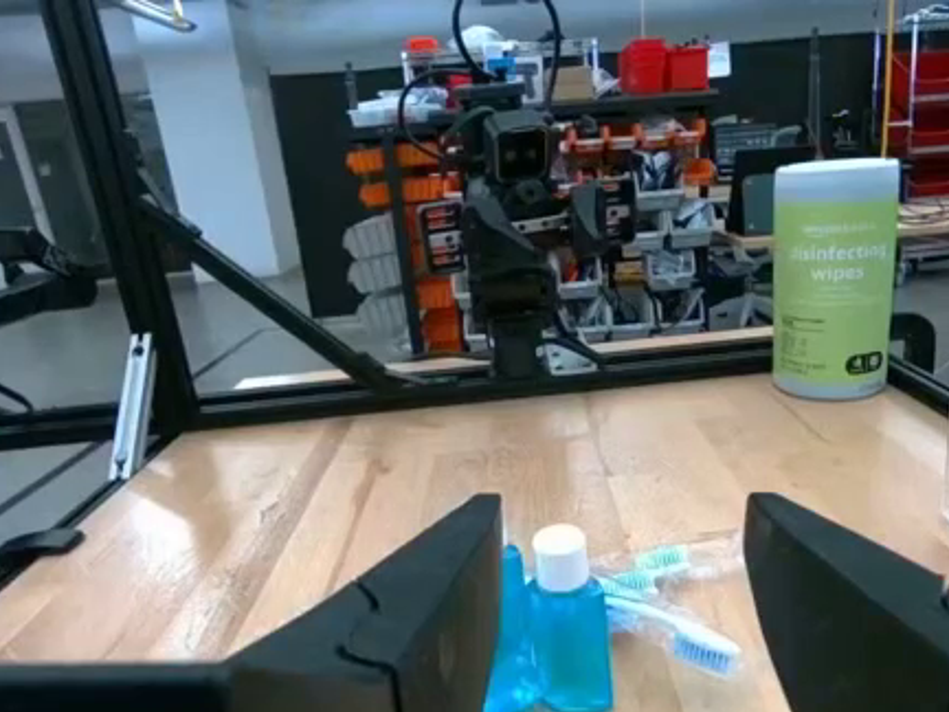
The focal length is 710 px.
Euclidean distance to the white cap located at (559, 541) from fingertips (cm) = 20
